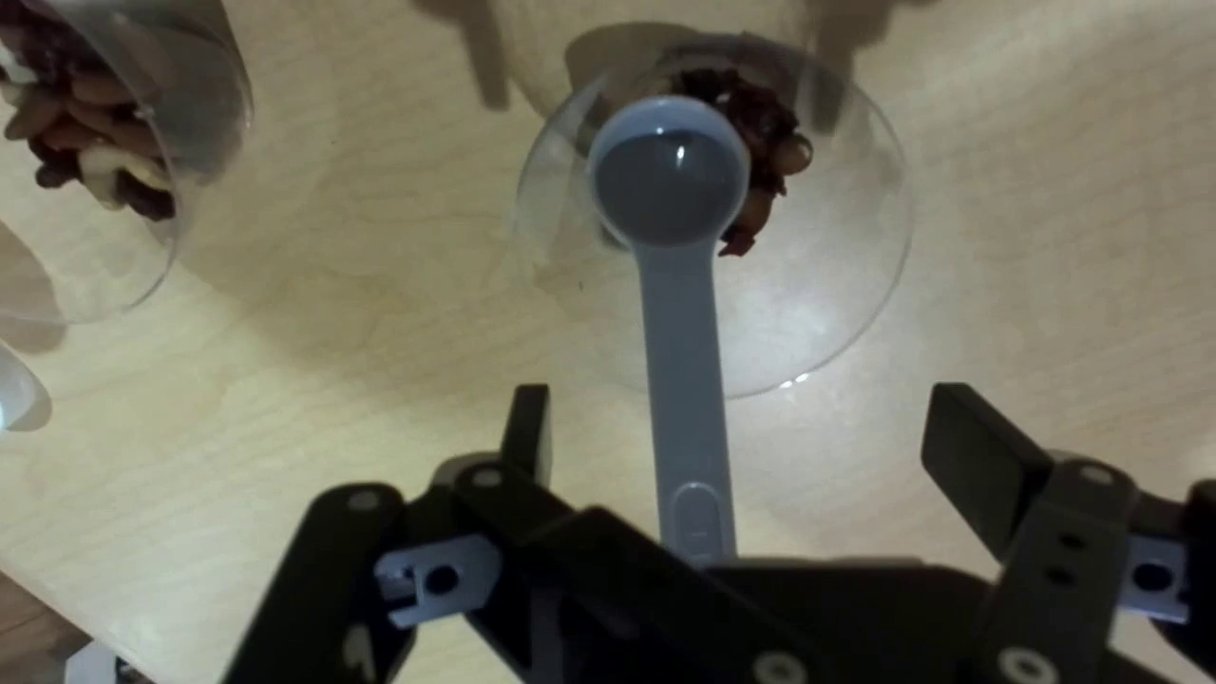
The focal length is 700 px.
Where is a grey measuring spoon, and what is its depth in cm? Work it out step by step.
Pixel: (669, 160)
Edge pixels: (656, 481), (671, 96)
Size in the image = sqrt((671 - 656)^2 + (481 - 96)^2) = 385 px
Real size: about 10.0 cm
Distance from the camera = focal length * real size / size in the image = 700 * 10.0 / 385 = 18.2 cm
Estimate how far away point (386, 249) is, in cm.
24.0
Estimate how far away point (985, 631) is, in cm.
7.4
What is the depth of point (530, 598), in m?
0.10
